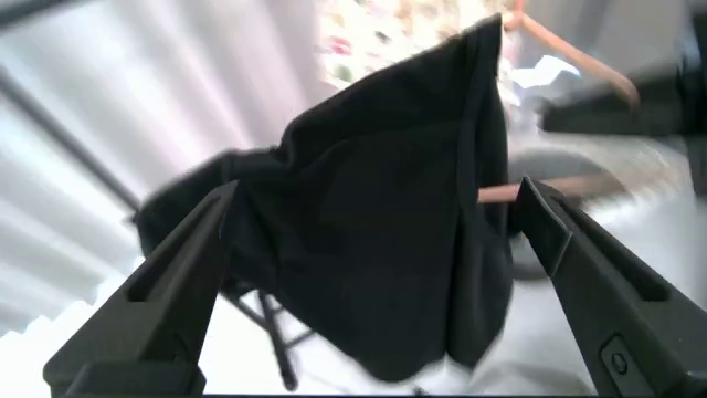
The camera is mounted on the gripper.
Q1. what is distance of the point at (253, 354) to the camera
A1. 123.9 cm

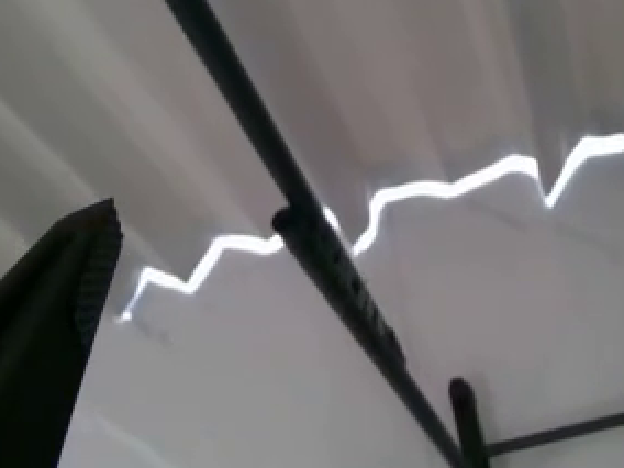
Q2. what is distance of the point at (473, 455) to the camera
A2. 109.6 cm

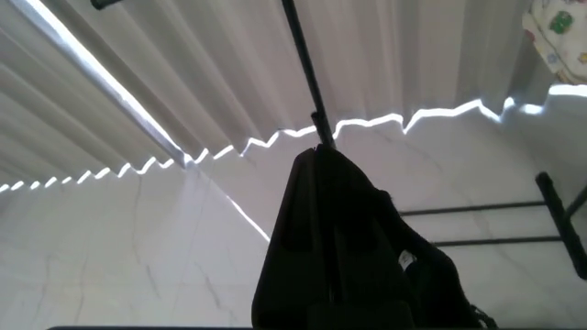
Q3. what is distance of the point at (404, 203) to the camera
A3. 129.0 cm

